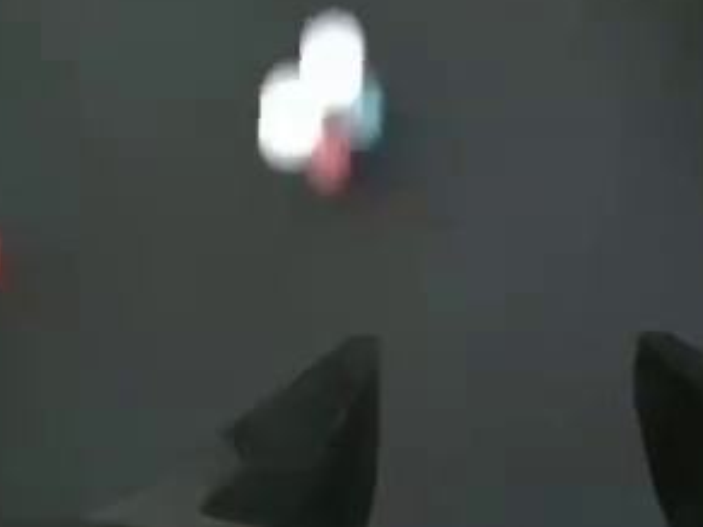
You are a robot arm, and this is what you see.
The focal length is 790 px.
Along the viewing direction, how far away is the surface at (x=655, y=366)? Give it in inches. approximately 3.7 inches
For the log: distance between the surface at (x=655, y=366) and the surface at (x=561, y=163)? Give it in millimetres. approximately 266 millimetres
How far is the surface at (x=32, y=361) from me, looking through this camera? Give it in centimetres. approximately 39.7 centimetres
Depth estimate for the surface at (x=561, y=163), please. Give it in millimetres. approximately 348 millimetres
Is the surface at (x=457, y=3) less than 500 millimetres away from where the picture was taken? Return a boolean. true
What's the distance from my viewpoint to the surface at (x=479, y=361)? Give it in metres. approximately 0.345 metres
